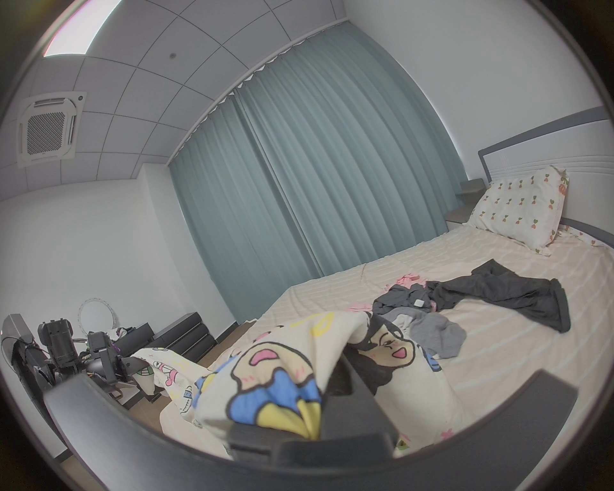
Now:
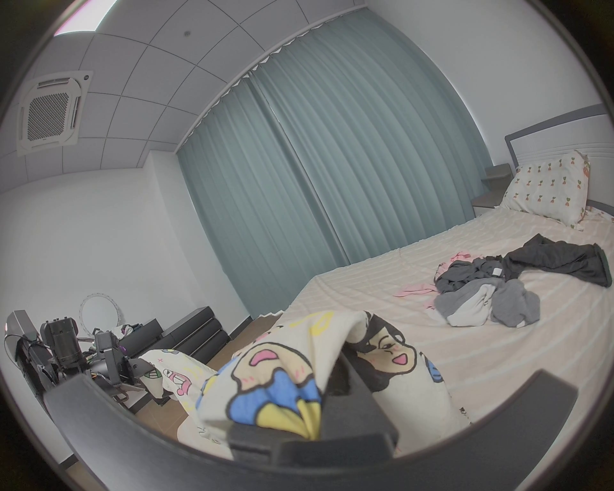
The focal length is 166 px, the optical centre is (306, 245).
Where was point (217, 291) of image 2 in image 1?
[205, 297]
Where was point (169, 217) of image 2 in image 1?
[161, 228]
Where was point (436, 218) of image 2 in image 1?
[406, 234]
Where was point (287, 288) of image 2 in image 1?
[268, 296]
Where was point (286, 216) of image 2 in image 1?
[266, 230]
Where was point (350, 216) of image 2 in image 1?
[323, 231]
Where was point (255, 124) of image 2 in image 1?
[238, 141]
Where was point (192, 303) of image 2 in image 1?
[181, 308]
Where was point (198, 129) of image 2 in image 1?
[188, 143]
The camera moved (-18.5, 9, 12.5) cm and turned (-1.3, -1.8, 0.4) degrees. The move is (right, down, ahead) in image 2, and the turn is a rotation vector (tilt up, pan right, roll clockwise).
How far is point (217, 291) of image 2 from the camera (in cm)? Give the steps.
Match in image 1: (205, 297)
Lens distortion: too large to triangulate
Estimated depth: about 201.5 cm
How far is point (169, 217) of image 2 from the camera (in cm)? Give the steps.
Match in image 1: (161, 228)
Lens distortion: too large to triangulate
Estimated depth: about 174.9 cm
